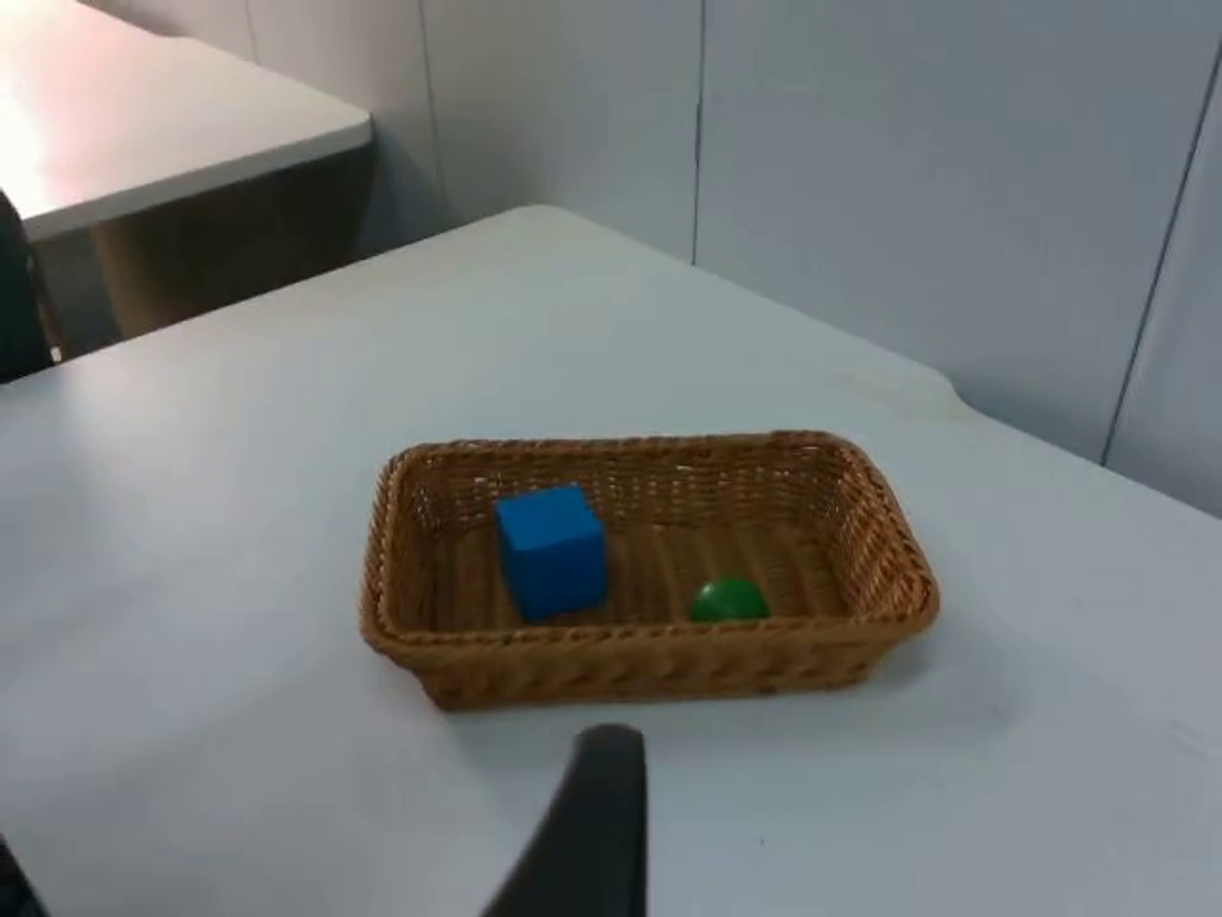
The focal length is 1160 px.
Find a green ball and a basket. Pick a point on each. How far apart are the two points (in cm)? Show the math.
Green ball: at (722, 600), depth ≈ 61.3 cm
Basket: at (787, 511), depth ≈ 73.0 cm
Gap across the image ≈ 6.9 cm
Depth gap = 73.0 − 61.3 = 11.7 cm
Straight-line distance = √(gap across the image² + depth gap²) = √(6.9² + 11.7²) = 13.6 cm
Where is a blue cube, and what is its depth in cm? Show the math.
Location: (554, 545)
Edges: (538, 492), (567, 609)
Apparent size = √((567 − 538)² + (609 − 492)²) = 121 px
True size ≈ 6.8 cm
Depth = focal length × true size / apparent size = 1160 × 6.8 / 121 = 65.2 cm
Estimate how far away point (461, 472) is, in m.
0.710
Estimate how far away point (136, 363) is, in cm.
91.4
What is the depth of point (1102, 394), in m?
0.827
